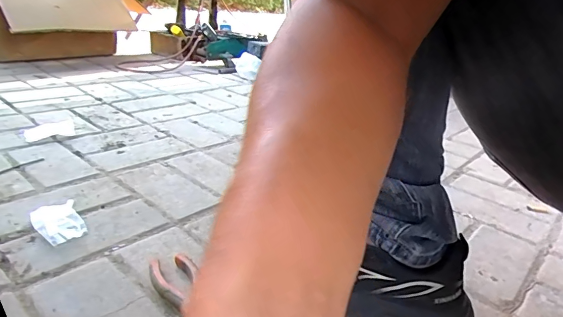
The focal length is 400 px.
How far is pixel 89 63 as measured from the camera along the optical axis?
153.8cm

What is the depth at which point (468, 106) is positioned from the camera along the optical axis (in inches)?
15.15

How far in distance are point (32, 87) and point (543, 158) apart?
1.247 metres

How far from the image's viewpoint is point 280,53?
0.211 m

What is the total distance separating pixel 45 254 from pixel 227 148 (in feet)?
1.456

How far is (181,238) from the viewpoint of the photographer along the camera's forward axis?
54.7 centimetres

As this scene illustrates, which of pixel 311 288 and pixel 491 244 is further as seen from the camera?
pixel 491 244

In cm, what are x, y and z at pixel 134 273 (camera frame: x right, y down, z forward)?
(-17.4, 13.7, 47.5)

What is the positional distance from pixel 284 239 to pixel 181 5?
208.0 centimetres

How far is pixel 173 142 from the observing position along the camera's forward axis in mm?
871

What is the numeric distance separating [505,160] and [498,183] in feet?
1.664

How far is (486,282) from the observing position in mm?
539

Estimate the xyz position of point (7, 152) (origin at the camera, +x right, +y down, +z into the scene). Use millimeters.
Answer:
(-503, -11, 736)

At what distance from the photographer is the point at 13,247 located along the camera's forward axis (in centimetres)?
49.2

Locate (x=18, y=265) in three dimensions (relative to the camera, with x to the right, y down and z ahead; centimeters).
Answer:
(-30.5, 12.4, 46.6)

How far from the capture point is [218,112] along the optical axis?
3.698 ft

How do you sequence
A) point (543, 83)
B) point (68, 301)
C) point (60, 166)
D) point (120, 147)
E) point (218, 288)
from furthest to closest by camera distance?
point (120, 147), point (60, 166), point (68, 301), point (543, 83), point (218, 288)

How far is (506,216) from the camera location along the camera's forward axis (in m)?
0.714

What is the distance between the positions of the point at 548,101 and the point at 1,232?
621 mm

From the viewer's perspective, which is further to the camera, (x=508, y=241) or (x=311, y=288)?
(x=508, y=241)

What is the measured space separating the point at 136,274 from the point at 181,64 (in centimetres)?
130.9

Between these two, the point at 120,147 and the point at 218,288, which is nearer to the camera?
the point at 218,288

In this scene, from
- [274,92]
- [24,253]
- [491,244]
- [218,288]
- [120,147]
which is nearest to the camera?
[218,288]
